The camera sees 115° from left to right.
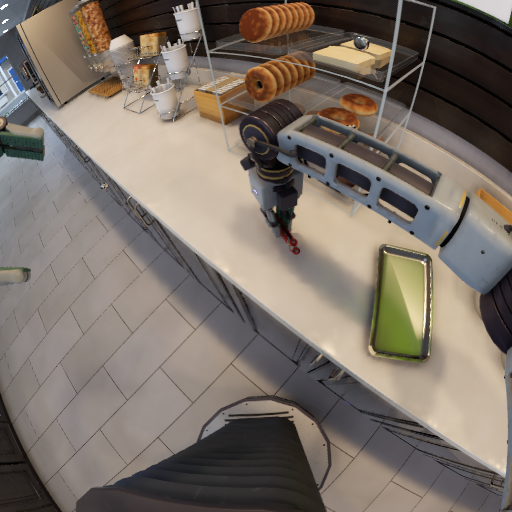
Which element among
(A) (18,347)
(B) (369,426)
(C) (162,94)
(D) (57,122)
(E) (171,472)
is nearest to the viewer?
(E) (171,472)

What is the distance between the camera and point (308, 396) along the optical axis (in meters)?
1.171

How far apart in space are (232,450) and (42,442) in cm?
187.7

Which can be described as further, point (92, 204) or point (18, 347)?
point (92, 204)

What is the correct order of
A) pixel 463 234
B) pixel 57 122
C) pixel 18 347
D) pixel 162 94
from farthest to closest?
pixel 18 347 > pixel 57 122 > pixel 162 94 > pixel 463 234

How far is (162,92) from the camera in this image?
0.777m

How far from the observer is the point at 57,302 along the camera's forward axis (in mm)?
1573

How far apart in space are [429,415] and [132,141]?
4.061 feet

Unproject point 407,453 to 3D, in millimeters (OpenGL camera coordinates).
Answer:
(823, -1073, -920)

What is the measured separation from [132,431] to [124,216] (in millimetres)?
1603

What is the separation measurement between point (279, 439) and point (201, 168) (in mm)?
762

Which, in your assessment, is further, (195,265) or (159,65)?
(159,65)

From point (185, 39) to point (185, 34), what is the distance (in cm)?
2.7

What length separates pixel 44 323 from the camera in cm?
149.1

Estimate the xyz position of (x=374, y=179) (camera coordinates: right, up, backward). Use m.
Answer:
(0.126, 0.081, -0.243)

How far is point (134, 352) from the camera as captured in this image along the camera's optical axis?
1360 millimetres

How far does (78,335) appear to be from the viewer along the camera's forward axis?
4.698 ft

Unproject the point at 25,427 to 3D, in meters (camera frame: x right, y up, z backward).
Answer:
(-1.778, -1.323, -1.064)

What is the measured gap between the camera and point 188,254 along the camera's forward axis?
0.915m

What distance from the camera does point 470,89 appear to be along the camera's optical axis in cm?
36.4

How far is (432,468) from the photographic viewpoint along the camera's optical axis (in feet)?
2.729

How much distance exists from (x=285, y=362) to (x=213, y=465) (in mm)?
1000

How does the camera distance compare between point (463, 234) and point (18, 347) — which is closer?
point (463, 234)
